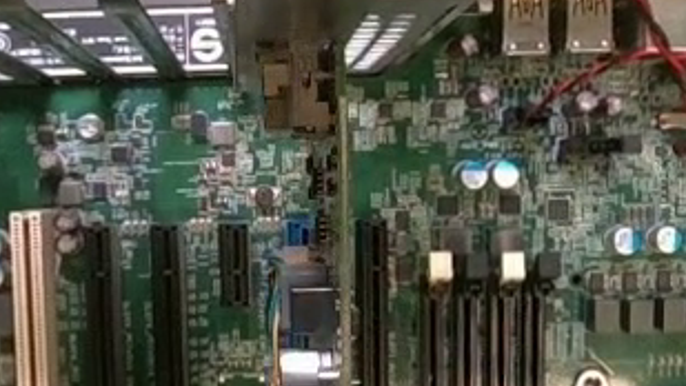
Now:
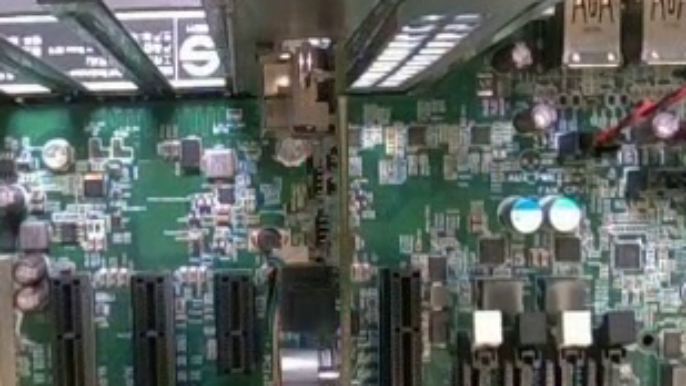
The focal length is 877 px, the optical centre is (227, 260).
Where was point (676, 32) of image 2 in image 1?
[593, 25]
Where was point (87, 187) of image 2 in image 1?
[114, 153]
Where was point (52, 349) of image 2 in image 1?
[85, 287]
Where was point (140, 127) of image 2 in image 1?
[158, 104]
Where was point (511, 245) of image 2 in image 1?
[463, 200]
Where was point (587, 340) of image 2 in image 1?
[521, 276]
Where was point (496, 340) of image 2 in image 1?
[448, 276]
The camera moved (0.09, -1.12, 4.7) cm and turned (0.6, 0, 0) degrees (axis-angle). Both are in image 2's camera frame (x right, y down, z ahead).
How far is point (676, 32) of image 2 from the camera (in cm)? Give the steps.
In image 1: (593, 25)
Lens distortion: small
Without the rotation = (593, 25) rotated by (-0.6, 0, 0) degrees = (592, 35)
Disparity in x = 592 − 676 = -84 px
Pixels from centre = 592 − 227 = 365 px
Depth = (focal length × move right − pixels from centre × move ahead) ÷ disparity = (877 × 0.09 − 365 × 4.7) ÷ (-84) = (78.93 − 1715.5) ÷ (-84) = -1636.57 ÷ (-84) = 19.5 cm
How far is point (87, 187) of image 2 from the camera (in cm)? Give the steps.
In image 1: (114, 153)
Lens distortion: small
Without the rotation = (114, 153) rotated by (-0.6, 0, 0) degrees = (114, 162)
Disparity in x = 114 − 87 = 27 px
Pixels from centre = 114 − 227 = -113 px
Depth = (focal length × move right − pixels from centre × move ahead) ÷ disparity = (877 × 0.09 − (-113) × 4.7) ÷ 27 = (78.93 − (-531.1)) ÷ 27 = 610.03 ÷ 27 = 22.6 cm
